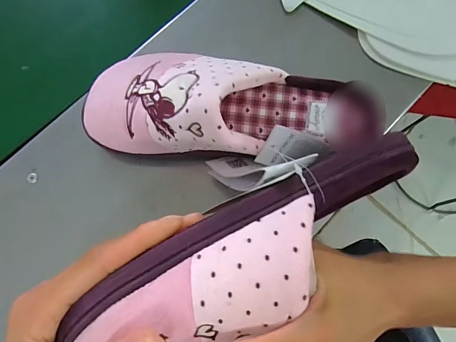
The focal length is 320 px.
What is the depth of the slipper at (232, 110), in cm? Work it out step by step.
Opposite edges: (83, 102), (379, 104)
Real span across the line of sight ≈ 23.3 cm
Span in pixels = √((379 − 83)² + (104 − 102)²) = 296 px
Distance = focal length × real span ÷ span in pixels = 320 × 23.3 ÷ 296 = 25.2 cm
